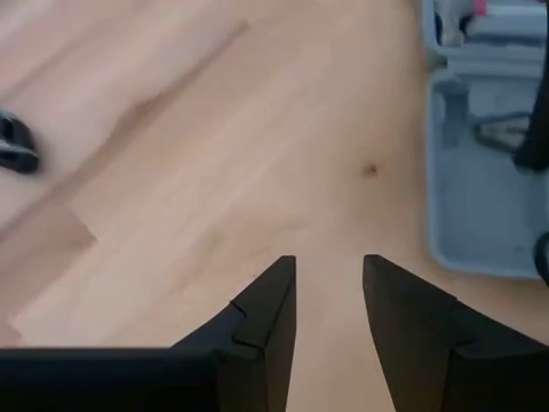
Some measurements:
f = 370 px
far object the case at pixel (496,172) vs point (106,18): point (106,18)
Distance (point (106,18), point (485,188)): 29.2 centimetres
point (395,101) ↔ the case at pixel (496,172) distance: 7.9 centimetres
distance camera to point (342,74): 25.4 centimetres
